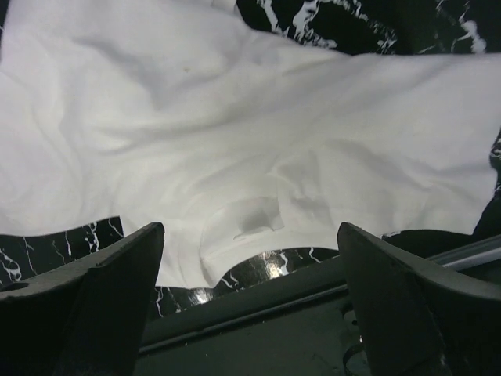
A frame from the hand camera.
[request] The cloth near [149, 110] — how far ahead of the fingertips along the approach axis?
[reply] 0.149 metres
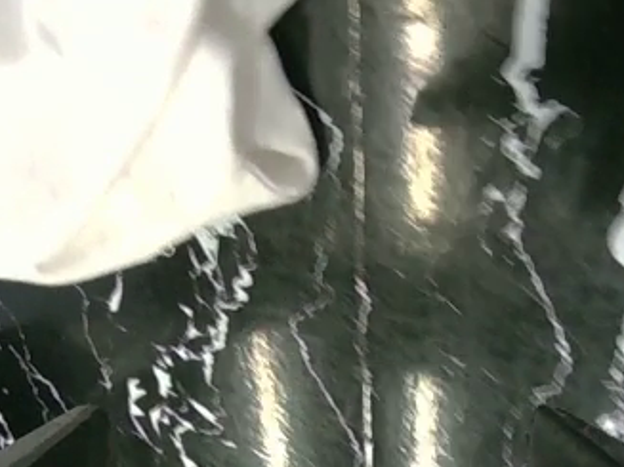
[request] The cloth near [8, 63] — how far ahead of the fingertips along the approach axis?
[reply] 0.089 metres
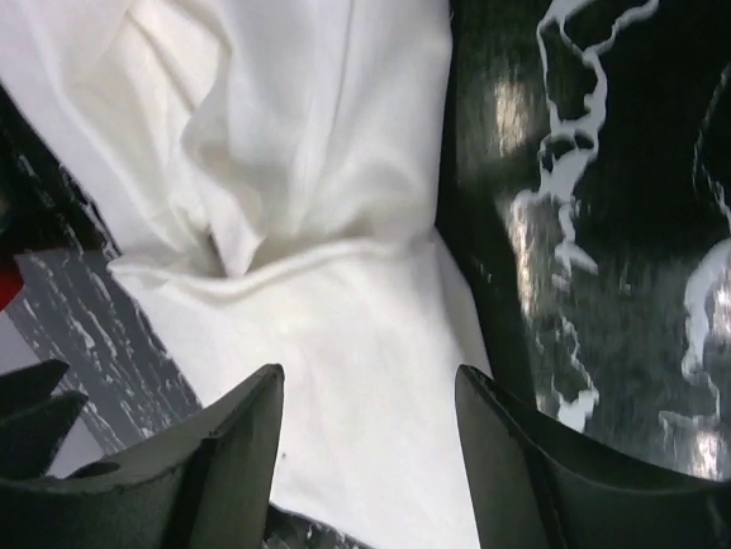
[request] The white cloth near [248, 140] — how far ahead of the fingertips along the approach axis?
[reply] 0.084 metres
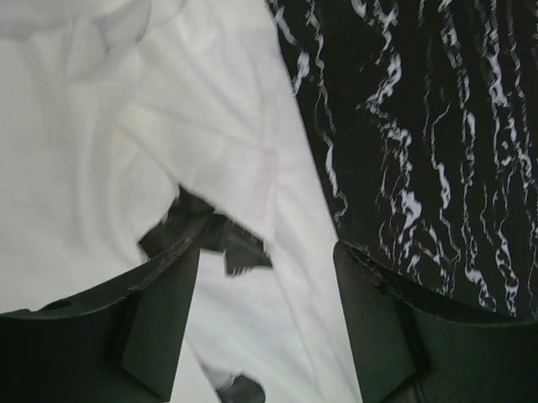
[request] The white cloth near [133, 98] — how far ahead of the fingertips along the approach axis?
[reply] 0.147 metres
